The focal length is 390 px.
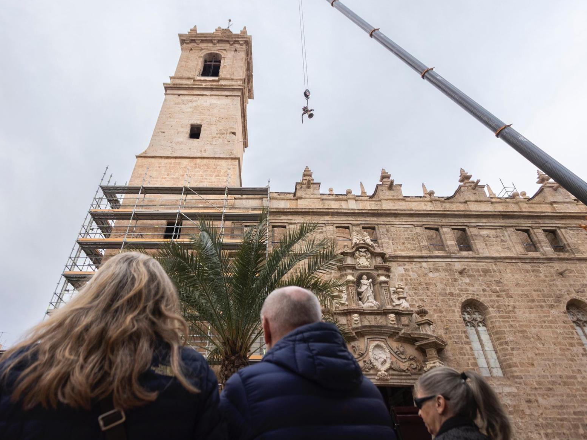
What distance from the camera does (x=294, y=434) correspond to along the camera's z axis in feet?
5.40

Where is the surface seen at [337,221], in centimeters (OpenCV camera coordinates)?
(168, 7, 1540)

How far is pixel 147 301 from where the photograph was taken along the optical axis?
5.32ft

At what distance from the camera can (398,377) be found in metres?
11.4

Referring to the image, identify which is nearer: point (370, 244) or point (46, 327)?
point (46, 327)

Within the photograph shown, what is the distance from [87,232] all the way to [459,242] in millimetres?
14060

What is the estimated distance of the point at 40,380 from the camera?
4.24 ft

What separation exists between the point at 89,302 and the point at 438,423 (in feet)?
7.41

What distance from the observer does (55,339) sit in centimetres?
141

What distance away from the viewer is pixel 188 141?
61.2 ft

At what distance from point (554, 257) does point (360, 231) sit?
727cm

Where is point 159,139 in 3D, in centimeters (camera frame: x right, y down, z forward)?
(-639, -382, 1849)

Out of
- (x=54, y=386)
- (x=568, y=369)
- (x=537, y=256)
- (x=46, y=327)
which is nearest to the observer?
(x=54, y=386)

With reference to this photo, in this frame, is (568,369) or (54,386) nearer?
(54,386)

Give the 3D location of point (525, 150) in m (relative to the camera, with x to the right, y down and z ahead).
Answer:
(7.76, -2.33, 13.48)

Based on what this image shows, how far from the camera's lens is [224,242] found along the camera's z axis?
1408cm

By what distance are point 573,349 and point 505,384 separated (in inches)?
113

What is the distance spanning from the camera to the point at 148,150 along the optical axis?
17.9 meters

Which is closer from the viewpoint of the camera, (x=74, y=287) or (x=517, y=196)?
(x=74, y=287)

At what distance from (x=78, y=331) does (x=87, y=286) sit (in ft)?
1.19

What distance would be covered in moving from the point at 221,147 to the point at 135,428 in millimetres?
17823

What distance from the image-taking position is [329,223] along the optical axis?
15.3m

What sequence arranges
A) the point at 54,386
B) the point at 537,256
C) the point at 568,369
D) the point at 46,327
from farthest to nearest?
the point at 537,256
the point at 568,369
the point at 46,327
the point at 54,386
